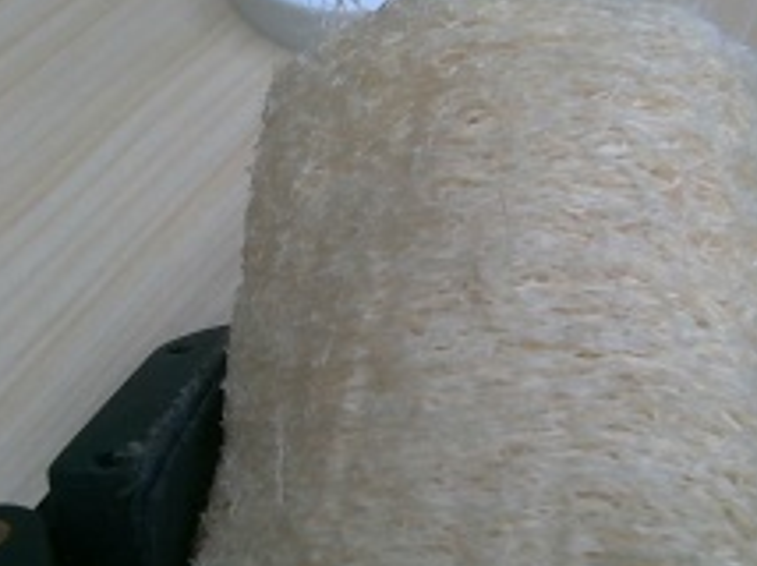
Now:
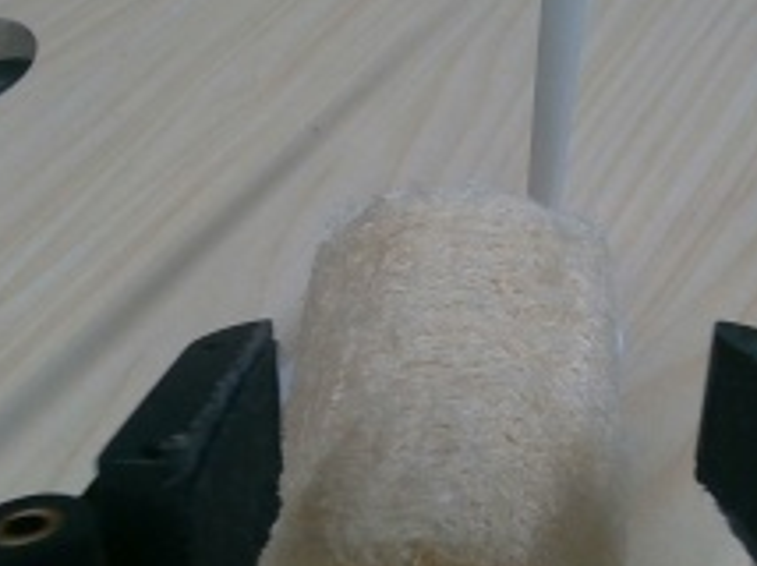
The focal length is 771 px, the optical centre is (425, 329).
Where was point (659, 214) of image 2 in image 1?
out of view
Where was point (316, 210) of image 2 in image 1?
out of view
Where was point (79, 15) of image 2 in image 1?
out of view
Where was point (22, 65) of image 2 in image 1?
out of view
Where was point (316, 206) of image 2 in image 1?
out of view
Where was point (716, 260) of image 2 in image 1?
out of view
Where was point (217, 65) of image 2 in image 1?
out of view
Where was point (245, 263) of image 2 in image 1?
out of view
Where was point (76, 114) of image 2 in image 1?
out of view
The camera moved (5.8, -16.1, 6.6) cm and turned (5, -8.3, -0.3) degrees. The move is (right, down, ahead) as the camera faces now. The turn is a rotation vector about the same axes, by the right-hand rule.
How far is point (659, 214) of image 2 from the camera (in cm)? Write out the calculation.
In image 1: out of view, so can't triangulate
Estimated depth ≈ 22.0 cm
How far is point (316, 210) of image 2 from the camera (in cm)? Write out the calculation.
In image 1: out of view, so can't triangulate
Estimated depth ≈ 22.4 cm
